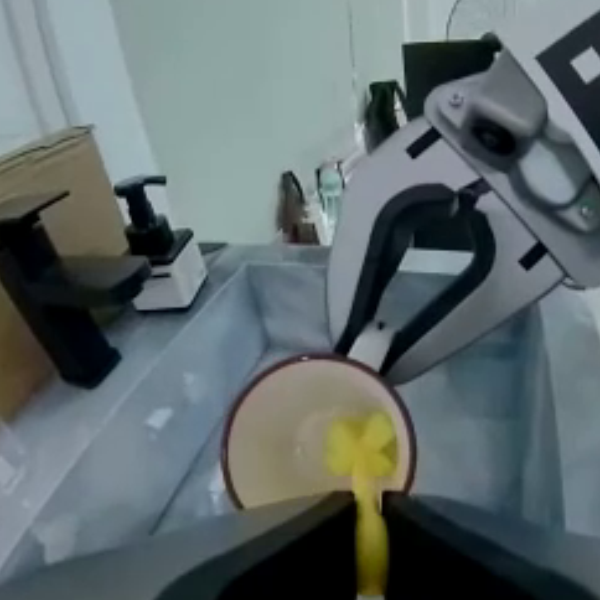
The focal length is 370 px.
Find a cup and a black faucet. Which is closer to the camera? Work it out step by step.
Cup: at (278, 425), depth ≈ 14.8 cm
Black faucet: at (50, 293), depth ≈ 23.0 cm
Depths: 14.8 < 23.0
Closer to the camera: cup
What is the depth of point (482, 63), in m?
1.191
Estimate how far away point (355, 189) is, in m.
0.159
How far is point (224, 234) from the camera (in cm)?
99.9
